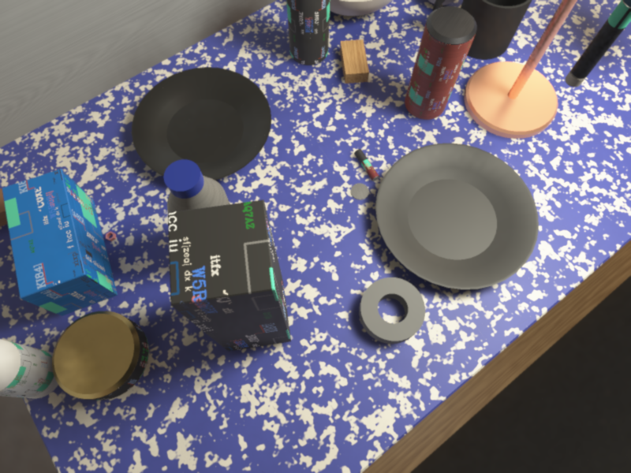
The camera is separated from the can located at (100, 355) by 440 mm.
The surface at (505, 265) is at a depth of 493 mm.
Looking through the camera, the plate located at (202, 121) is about 581 mm away.
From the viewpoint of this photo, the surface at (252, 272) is 295 mm away.
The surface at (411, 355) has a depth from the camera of 473 mm.
